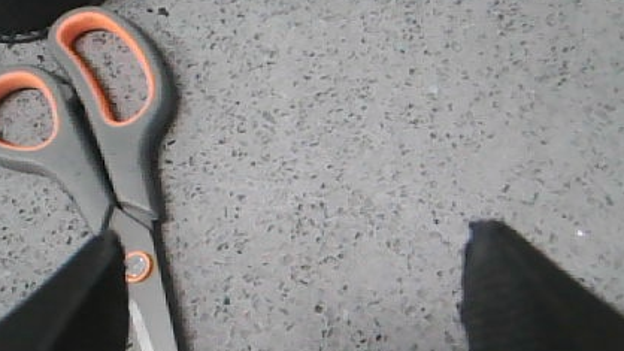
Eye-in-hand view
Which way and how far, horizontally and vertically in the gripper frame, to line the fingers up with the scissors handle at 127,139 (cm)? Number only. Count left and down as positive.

6.3, 4.4

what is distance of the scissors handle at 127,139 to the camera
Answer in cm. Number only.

27.2

